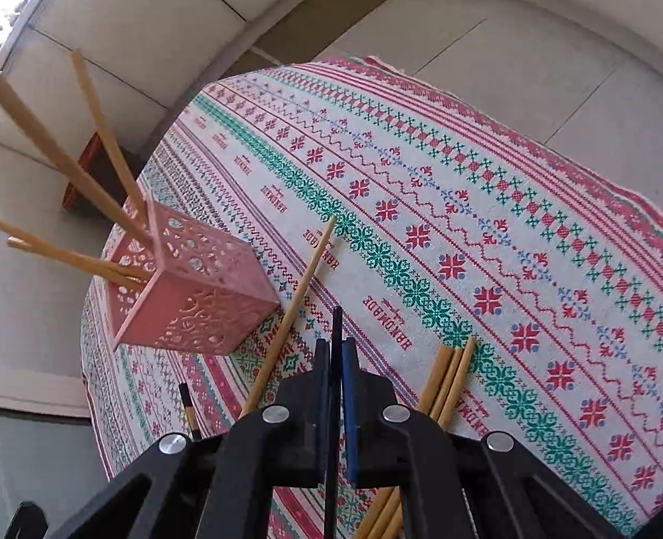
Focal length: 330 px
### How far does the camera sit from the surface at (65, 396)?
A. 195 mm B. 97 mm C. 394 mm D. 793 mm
C.

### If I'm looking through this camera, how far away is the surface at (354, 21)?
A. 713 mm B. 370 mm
A.

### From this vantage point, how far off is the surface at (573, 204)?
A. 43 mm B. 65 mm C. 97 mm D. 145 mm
D.

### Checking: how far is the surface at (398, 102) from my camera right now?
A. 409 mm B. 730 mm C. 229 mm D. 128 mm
C.

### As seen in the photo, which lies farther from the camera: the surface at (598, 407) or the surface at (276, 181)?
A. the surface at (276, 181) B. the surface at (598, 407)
A.

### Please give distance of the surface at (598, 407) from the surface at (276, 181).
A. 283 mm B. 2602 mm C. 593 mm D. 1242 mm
A.

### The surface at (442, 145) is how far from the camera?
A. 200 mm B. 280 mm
A.

